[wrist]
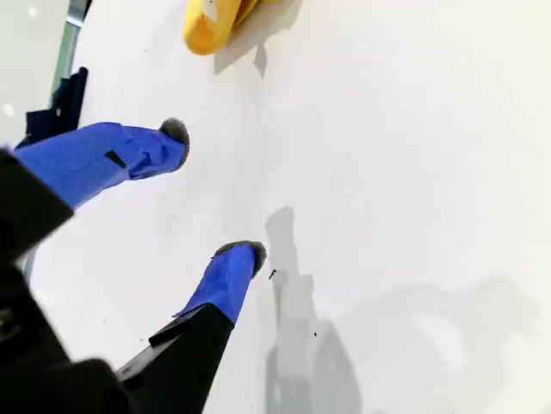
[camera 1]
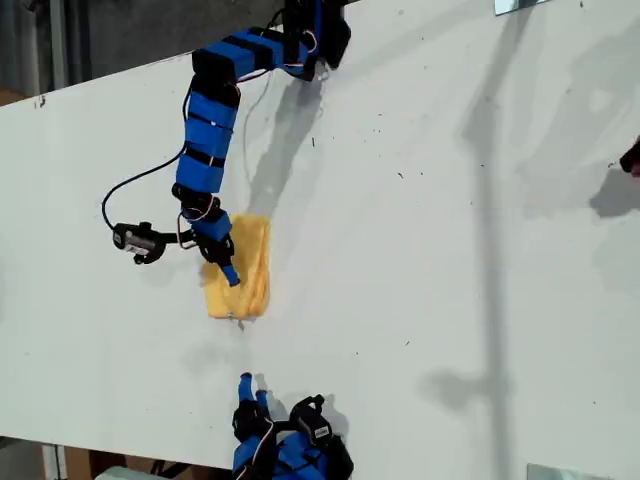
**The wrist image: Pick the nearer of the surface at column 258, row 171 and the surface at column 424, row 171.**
The surface at column 424, row 171.

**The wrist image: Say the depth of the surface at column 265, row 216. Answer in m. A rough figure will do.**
0.20 m.

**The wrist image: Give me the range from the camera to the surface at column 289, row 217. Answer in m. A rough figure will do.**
0.19 m.

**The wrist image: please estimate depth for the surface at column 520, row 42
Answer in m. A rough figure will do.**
0.13 m.

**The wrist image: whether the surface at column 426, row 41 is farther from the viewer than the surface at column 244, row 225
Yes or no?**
No.

